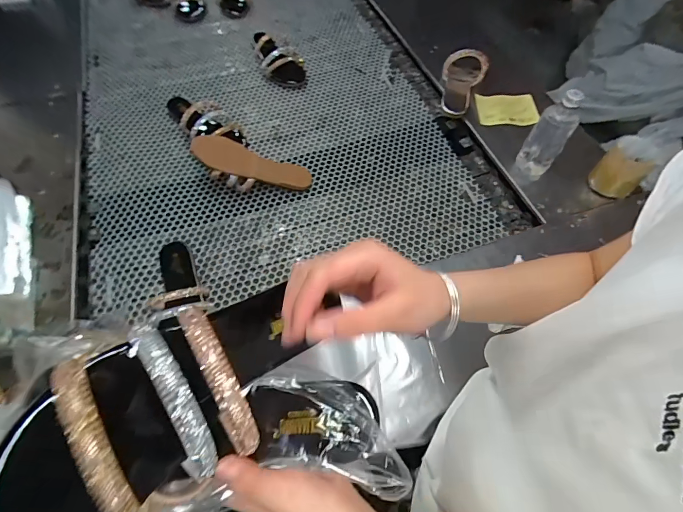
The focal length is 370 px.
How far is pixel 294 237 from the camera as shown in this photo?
2.433ft

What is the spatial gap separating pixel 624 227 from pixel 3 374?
1.099 meters

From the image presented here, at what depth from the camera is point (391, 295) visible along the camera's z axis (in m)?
0.247

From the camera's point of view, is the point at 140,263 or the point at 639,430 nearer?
the point at 639,430

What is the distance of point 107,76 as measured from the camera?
984mm

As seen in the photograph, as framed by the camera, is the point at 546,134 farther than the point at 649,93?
No

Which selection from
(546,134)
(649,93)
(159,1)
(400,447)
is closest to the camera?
(400,447)

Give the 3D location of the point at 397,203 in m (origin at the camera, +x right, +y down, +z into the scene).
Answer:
(0.120, -0.111, 0.784)

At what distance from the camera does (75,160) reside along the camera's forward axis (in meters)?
0.792

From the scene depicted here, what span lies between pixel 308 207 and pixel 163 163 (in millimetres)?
351

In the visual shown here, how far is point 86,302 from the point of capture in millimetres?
657

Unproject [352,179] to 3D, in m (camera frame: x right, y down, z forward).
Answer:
(0.025, -0.170, 0.817)

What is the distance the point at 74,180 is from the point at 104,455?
2.522 feet

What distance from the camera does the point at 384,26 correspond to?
3.540ft

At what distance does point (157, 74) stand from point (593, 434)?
3.870ft

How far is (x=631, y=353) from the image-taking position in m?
0.215

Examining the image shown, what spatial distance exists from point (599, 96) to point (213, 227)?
1.806m

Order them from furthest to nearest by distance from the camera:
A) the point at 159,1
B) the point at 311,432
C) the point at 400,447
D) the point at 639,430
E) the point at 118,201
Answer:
the point at 159,1 → the point at 118,201 → the point at 400,447 → the point at 311,432 → the point at 639,430

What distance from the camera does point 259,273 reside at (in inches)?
27.68

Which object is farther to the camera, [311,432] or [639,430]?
[311,432]

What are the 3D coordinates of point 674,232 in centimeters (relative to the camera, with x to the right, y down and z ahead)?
(21.8, -1.6, 24.3)

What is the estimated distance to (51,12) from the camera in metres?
1.223

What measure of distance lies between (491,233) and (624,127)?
142.3 cm
